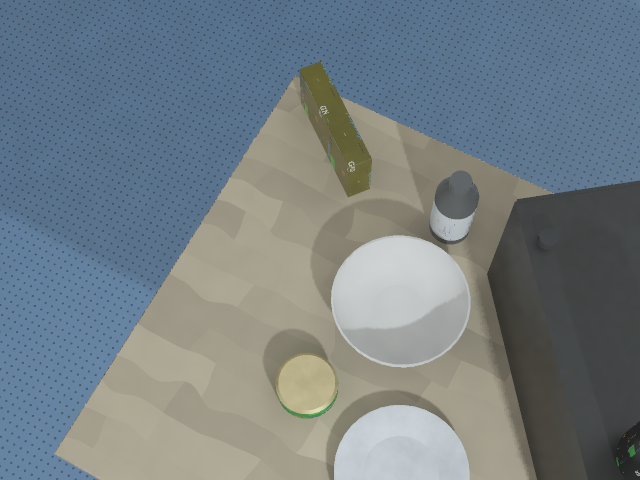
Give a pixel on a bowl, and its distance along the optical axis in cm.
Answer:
[400,301], 143.4 cm

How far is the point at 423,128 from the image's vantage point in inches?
94.16

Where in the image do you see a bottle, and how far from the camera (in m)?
(454, 208), 1.371 m

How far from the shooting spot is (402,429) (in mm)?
1358

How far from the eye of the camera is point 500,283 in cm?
137.5

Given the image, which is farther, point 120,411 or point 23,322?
point 23,322

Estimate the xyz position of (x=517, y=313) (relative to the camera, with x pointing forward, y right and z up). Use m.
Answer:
(1.304, 0.256, -0.095)

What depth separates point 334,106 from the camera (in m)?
1.45

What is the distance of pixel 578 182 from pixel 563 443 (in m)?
1.25

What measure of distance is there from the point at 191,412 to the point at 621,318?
0.58 m

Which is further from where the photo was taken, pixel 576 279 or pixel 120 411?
pixel 120 411

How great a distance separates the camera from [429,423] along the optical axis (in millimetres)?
1353

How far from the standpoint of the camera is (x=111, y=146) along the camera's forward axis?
2383mm

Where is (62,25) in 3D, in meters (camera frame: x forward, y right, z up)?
(2.521, -0.645, 0.537)

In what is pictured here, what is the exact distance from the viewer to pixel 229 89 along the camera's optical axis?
96.10 inches

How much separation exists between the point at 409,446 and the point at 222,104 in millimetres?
1281

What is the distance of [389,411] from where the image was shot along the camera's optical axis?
4.454ft

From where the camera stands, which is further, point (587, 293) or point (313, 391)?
point (313, 391)

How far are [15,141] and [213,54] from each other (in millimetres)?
520
